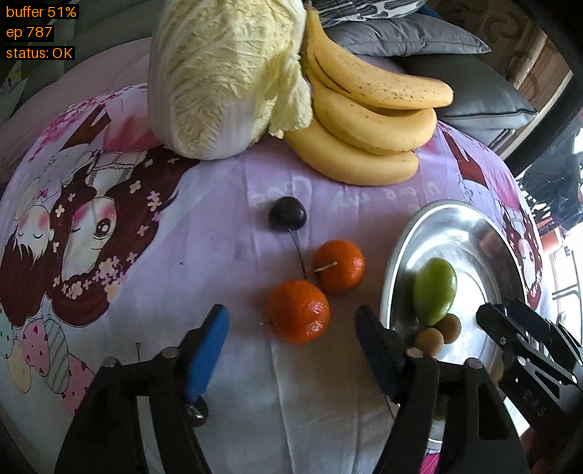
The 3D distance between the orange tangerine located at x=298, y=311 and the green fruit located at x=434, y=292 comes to 4.1 inches.
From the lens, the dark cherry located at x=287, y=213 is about 6.3 inches away.
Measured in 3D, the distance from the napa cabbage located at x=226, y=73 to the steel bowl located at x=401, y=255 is 6.4 inches.
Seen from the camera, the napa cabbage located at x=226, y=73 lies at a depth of 3.6 inches.
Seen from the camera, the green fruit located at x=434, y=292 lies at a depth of 5.5 inches.
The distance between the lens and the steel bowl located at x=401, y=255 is 5.7 inches.
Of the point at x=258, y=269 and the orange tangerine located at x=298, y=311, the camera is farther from the point at x=258, y=269.
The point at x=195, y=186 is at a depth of 6.9 inches.
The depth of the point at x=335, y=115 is 5.9 inches.
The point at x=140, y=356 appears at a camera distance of 4.8 inches.
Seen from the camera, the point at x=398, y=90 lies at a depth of 5.4 inches.
